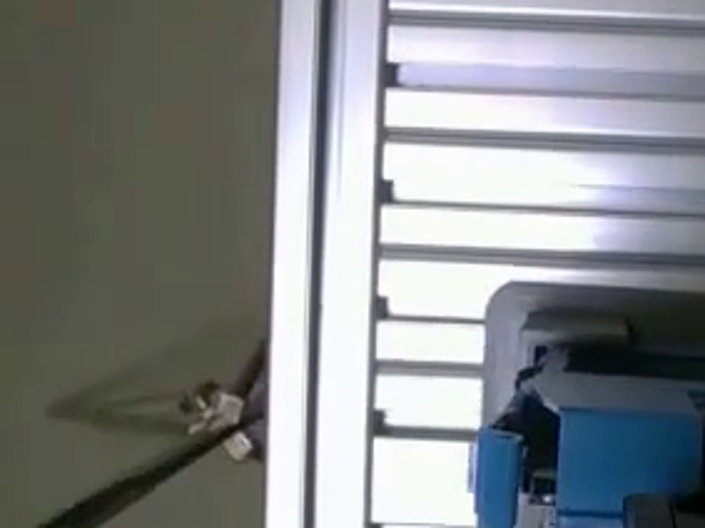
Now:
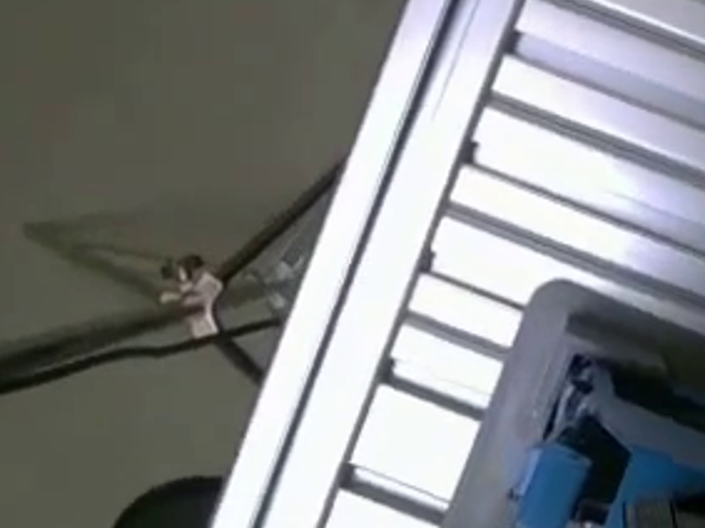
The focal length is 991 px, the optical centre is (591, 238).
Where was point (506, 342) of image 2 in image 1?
[478, 359]
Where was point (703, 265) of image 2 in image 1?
[644, 223]
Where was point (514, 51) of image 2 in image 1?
[395, 82]
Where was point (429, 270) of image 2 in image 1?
[385, 315]
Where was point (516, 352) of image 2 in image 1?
[490, 365]
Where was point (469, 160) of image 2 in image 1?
[387, 199]
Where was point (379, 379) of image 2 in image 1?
[373, 434]
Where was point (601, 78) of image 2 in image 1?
[488, 79]
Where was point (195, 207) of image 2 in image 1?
[192, 333]
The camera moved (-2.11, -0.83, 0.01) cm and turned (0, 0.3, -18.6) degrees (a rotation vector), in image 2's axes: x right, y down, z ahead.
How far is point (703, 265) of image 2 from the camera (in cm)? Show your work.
In image 1: (644, 223)
Lens distortion: small
Corrected for the turn = (644, 223) rotated by (0, -0.3, 18.6) degrees = (641, 240)
Shift in x = 641 − 703 = -62 px
Pixels from centre = 641 − 591 = 50 px
Depth = (focal length × move right − pixels from centre × move ahead) ÷ shift = (991 × (-2.11) − 50 × 0.01) ÷ (-62) = (-2091.01 − 0.5) ÷ (-62) = -2091.51 ÷ (-62) = 33.7 cm
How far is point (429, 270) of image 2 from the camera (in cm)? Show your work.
In image 1: (385, 315)
Lens distortion: small
Corrected for the turn = (385, 315) rotated by (0, -0.3, 18.6) degrees = (366, 244)
Shift in x = 366 − 429 = -63 px
Pixels from centre = 366 − 591 = -225 px
Depth = (focal length × move right − pixels from centre × move ahead) ÷ shift = (991 × (-2.11) − (-225) × 0.01) ÷ (-63) = (-2091.01 − (-2.25)) ÷ (-63) = -2088.76 ÷ (-63) = 33.2 cm
